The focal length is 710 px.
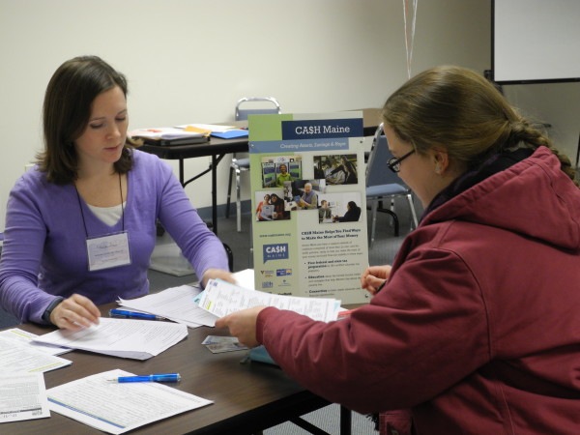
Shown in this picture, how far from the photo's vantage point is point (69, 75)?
1905 millimetres

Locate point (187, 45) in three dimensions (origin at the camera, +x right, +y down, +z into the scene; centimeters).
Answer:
(-81, -135, 554)

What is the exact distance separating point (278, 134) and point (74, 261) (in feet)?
2.19

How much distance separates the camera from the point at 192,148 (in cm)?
383

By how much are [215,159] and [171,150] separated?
23.2 inches

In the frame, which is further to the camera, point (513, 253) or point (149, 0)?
point (149, 0)

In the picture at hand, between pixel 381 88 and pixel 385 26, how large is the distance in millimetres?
607

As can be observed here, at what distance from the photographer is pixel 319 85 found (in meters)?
6.49

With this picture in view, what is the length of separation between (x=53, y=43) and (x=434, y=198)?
4210mm

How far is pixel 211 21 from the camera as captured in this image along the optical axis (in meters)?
5.63

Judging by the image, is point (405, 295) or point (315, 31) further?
point (315, 31)

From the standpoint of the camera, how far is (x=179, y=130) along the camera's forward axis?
4254 millimetres

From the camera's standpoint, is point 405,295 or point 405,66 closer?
point 405,295

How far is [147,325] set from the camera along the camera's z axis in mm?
1611

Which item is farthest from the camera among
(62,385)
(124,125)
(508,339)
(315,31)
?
(315,31)

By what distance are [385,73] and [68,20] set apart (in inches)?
132

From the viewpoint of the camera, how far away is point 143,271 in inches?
81.6

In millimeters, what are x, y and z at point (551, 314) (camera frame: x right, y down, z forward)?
(402, 149, 1086)

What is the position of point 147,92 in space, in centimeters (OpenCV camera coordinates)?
(-108, -95, 536)

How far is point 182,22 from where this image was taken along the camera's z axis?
5465 millimetres

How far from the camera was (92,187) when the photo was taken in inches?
79.9

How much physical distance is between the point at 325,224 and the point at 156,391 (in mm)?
722

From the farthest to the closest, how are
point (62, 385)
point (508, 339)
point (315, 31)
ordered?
point (315, 31) → point (62, 385) → point (508, 339)
